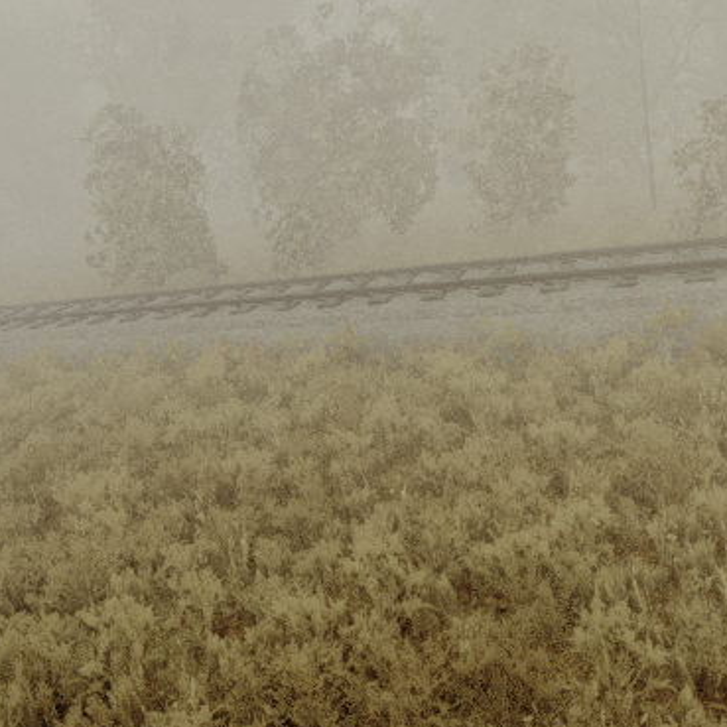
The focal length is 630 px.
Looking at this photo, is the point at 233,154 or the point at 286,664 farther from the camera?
the point at 233,154

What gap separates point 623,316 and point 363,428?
4383 millimetres

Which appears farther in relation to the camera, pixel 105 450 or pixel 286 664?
pixel 105 450

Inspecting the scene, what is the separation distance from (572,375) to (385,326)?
10.4 feet

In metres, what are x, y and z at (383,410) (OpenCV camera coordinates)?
(0.19, 0.51, 7.38)

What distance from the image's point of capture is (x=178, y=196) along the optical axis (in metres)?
17.2

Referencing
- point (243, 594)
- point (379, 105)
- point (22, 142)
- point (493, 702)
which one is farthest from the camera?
point (22, 142)

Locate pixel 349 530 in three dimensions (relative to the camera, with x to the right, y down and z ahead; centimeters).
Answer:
(-15, 147, 587)

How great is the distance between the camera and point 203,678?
14.8ft

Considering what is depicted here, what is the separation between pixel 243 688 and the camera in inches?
160

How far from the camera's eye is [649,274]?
10235 millimetres

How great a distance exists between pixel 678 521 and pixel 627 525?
0.36 metres

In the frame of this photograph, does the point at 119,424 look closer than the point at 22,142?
Yes

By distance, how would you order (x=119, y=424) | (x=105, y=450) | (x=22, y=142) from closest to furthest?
(x=105, y=450), (x=119, y=424), (x=22, y=142)

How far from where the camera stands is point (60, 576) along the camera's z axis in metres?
5.38

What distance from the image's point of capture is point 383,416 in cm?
733

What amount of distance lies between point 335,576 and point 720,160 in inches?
479

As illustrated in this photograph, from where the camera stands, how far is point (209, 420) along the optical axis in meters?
7.68

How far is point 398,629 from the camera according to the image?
4608 mm

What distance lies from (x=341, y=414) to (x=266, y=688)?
315 centimetres

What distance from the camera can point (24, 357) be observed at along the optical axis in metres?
13.2

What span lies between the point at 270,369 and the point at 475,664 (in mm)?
6492
